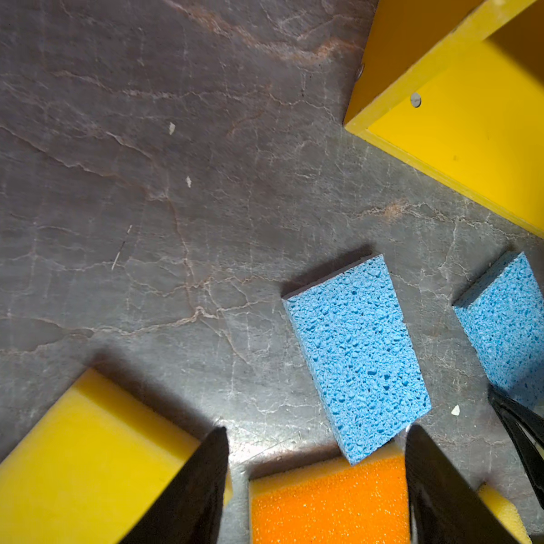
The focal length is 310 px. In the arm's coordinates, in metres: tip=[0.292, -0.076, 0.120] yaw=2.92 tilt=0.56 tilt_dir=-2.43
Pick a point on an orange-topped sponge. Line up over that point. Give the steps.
Orange-topped sponge: pixel (329, 499)
Going straight down, the gripper lands at: (251, 349)
Error right in the image ≈ 0.047 m
Error up in the image ≈ -0.093 m
Image right, in the arm's axes = (cos(yaw), sin(yaw)) = (cos(2.92), sin(2.92)) = (-0.976, 0.220)
Image up, in the arm's axes = (-sin(yaw), cos(yaw)) = (-0.220, -0.976)
Move = error right * image right + error up * image up = 0.047 * (-0.976, 0.220) + (-0.093) * (-0.220, -0.976) = (-0.025, 0.101) m
New position = tip + move = (0.292, -0.076) + (-0.025, 0.101) = (0.267, 0.025) m
Distance to move = sqrt((-0.025)^2 + 0.101^2) = 0.104 m
Already lined up (within 0.02 m)? 0.104 >= 0.02, so no
